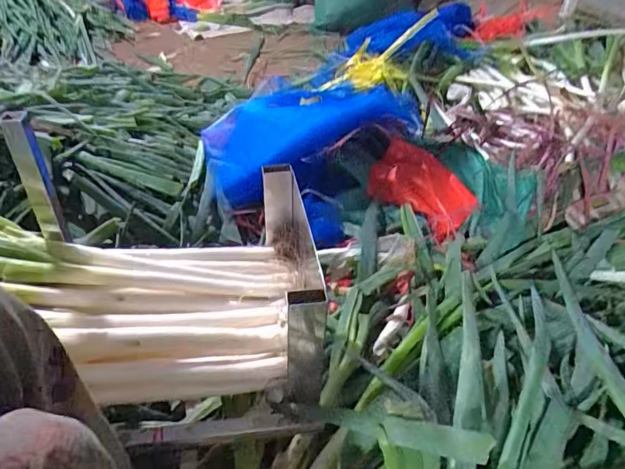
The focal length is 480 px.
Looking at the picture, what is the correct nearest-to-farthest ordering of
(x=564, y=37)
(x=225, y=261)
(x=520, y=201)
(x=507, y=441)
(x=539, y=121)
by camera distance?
(x=507, y=441) < (x=225, y=261) < (x=520, y=201) < (x=539, y=121) < (x=564, y=37)

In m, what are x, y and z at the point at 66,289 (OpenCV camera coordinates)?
(-0.300, 0.067, 0.581)

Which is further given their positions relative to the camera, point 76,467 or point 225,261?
point 225,261

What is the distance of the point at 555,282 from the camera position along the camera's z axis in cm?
79.7

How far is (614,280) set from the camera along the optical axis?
2.795 feet

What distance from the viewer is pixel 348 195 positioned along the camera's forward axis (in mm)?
1012

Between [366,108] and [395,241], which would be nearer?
[395,241]

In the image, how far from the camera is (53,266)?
0.584 metres

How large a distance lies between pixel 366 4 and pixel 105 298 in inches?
80.02

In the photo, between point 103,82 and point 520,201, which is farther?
point 103,82

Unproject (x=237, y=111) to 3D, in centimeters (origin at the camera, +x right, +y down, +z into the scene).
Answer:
(-20.4, -33.2, 128.8)

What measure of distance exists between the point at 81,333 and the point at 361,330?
1.364 ft

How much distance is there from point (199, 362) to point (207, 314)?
0.065 metres

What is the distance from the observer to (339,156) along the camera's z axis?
100.4cm

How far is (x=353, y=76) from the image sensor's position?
1.340m

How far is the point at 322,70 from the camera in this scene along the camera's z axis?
1555mm

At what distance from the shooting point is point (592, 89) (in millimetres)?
1110

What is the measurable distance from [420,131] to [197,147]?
1.780 ft

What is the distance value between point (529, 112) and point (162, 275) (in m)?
0.909

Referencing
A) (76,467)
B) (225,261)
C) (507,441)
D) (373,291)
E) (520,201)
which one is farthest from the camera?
(520,201)

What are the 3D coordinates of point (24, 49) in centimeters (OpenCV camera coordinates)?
(-105.9, -68.1, 175.2)

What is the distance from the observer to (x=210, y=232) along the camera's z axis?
1.013 m

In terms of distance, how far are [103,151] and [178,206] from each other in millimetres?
215
